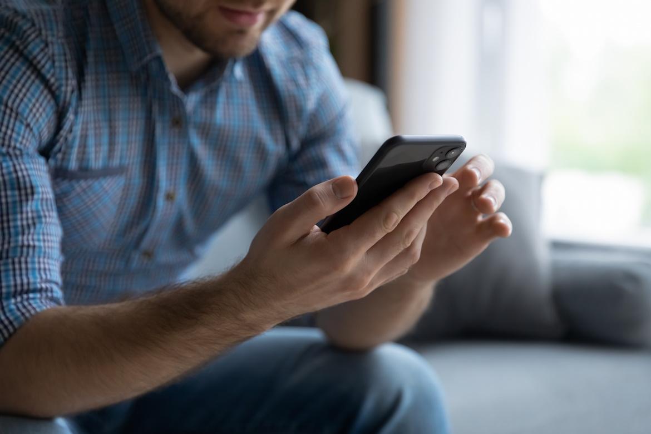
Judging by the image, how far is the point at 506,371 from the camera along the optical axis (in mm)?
1448

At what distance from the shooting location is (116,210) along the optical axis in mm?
1064

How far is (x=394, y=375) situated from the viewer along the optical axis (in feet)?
3.50

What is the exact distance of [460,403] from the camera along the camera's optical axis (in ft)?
4.32

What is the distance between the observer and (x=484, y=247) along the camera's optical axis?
0.90 meters

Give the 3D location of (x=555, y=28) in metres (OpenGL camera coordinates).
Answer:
(0.82, 0.67, -2.54)

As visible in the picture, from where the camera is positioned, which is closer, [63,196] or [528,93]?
[63,196]

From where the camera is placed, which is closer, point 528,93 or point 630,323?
point 630,323

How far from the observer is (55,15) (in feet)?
3.18

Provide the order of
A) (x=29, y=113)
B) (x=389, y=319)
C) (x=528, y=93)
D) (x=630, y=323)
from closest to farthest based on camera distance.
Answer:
(x=29, y=113) → (x=389, y=319) → (x=630, y=323) → (x=528, y=93)

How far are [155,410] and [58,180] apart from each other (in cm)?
40

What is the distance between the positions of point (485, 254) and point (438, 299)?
15 centimetres

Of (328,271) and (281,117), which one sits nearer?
(328,271)

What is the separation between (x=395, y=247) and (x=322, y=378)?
42 centimetres

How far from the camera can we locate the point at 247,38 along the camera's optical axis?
1.07 metres

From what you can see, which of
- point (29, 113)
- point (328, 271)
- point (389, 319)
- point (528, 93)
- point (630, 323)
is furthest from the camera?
point (528, 93)

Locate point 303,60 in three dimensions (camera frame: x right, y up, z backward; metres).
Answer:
(-0.04, 0.27, -1.23)

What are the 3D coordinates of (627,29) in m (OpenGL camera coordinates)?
(1.04, 0.65, -2.46)

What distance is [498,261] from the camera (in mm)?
1602

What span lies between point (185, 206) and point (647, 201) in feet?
6.86

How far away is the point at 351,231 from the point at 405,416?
0.43 meters

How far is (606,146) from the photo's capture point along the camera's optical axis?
2666mm

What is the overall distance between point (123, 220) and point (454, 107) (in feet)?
5.76
